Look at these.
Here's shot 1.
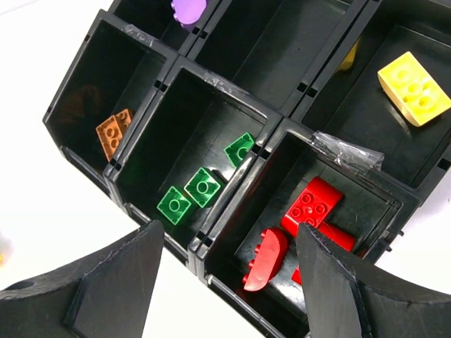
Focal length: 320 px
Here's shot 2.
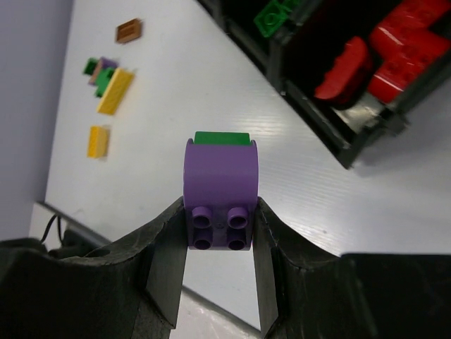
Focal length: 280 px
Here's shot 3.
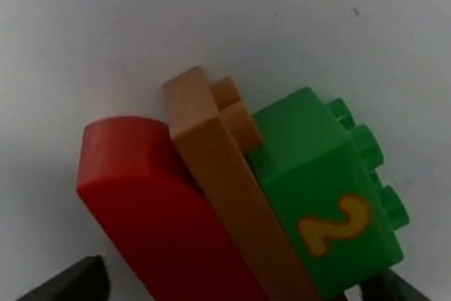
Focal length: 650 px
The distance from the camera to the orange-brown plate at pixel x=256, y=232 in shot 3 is 12.2 cm.
